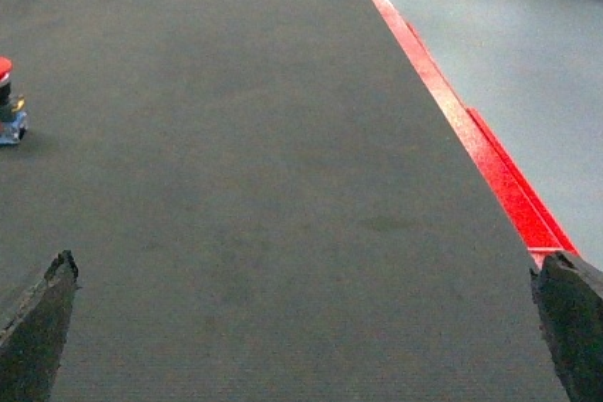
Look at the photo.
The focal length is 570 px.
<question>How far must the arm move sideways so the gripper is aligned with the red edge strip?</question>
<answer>Right 0.218 m.</answer>
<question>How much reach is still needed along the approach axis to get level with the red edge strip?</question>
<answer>0.284 m.</answer>
